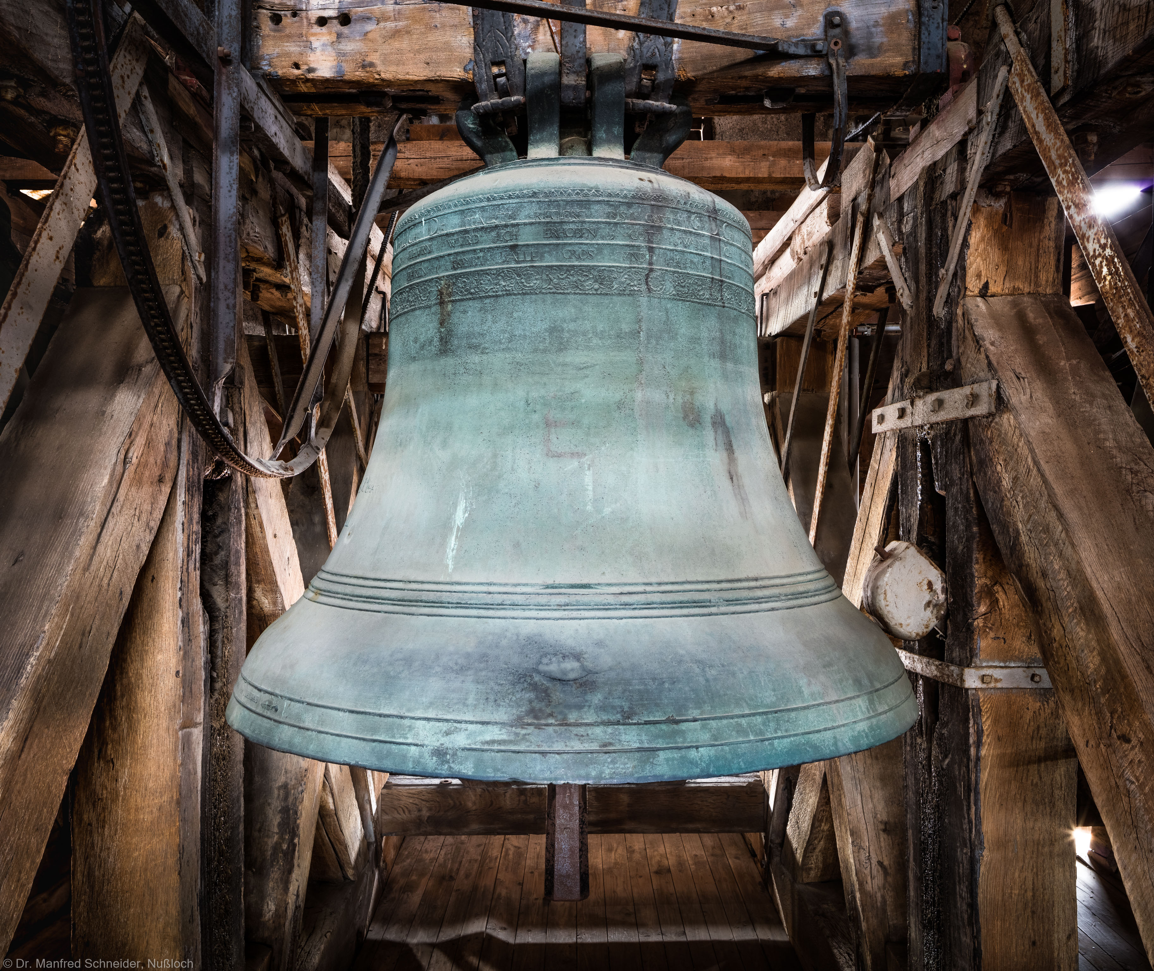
**Question:** Before I go further, how long is the large bronze bell?
**Answer:** roughly 129cm

**Question:** How far is the vertical wooden post at 990,731 from me, looking through this camera?
**Answer:** roughly 303cm

